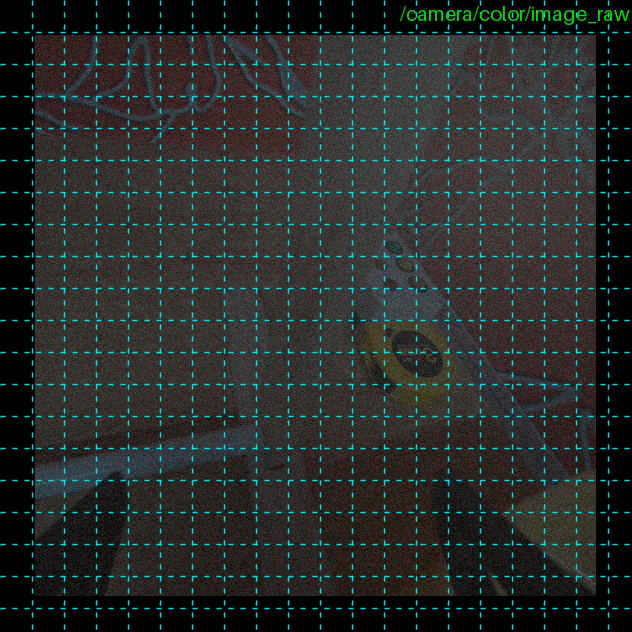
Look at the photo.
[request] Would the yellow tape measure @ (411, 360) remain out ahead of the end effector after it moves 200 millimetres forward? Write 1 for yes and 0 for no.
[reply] 0
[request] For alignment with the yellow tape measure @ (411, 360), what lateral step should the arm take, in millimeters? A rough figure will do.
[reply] 84 right
